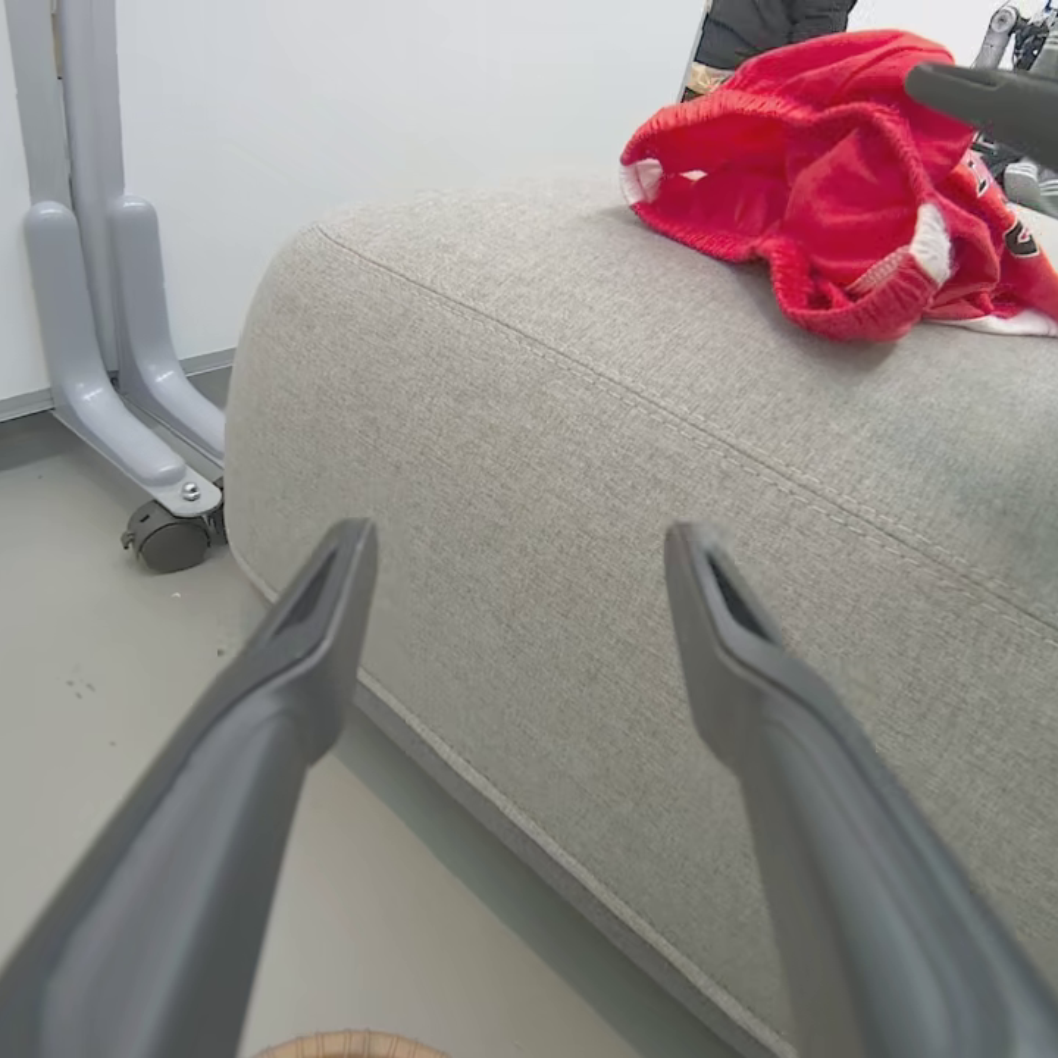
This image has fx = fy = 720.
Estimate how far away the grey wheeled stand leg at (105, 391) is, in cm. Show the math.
True size ≈ 27.9 cm
Edges: (27, 245), (196, 563)
Size in pixels = √((196 − 27)² + (563 − 245)²) = 360 px
Distance from the camera = focal length × true size / size in pixels = 720 × 27.9 / 360 = 55.8 cm
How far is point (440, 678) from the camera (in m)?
0.34
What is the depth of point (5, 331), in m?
0.57
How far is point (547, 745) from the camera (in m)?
0.31
